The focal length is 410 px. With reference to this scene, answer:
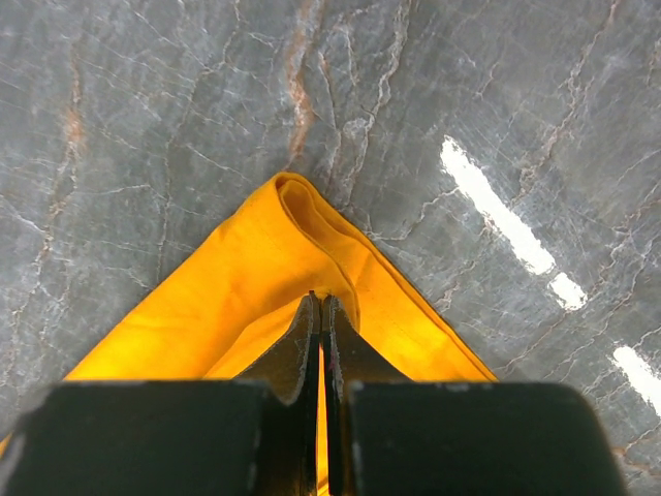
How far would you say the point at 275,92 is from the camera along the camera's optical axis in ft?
0.562

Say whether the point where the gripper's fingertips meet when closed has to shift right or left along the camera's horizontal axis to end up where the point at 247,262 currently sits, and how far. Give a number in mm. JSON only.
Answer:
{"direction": "left", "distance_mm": 36}

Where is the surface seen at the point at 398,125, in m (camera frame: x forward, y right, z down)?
(0.167, 0.029, -0.051)

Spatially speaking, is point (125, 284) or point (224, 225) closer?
point (224, 225)

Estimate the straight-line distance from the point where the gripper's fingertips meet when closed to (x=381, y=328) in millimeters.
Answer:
53

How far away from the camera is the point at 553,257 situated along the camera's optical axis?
17.3 centimetres

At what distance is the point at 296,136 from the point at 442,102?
0.062 m

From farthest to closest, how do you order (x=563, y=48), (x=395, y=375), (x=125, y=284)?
(x=125, y=284) > (x=563, y=48) > (x=395, y=375)

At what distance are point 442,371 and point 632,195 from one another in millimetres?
110

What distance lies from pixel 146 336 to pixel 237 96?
13.3 centimetres

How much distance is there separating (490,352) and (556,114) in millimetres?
109

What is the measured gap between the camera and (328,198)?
18.2 centimetres

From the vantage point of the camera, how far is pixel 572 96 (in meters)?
0.153

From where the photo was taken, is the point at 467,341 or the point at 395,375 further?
the point at 467,341

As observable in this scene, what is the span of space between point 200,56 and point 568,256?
18.0cm

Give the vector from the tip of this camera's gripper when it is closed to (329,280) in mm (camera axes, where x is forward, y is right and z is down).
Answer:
(32, 3, -7)

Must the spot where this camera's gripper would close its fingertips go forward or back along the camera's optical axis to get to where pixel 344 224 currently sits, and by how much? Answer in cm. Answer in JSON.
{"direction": "forward", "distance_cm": 3.2}

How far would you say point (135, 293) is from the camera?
0.216 meters

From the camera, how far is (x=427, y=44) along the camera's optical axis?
15.6 centimetres

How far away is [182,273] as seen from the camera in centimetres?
20.1

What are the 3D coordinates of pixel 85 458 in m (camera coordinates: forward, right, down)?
(0.030, -0.019, 0.016)

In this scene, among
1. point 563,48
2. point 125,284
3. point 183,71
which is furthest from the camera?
point 125,284

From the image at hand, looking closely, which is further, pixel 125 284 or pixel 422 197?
pixel 125 284

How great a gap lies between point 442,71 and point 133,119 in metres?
0.138

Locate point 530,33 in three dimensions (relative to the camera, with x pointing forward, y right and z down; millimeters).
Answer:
(149, 75, -80)

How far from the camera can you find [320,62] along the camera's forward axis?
6.48 inches

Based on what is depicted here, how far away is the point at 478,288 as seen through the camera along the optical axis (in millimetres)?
183
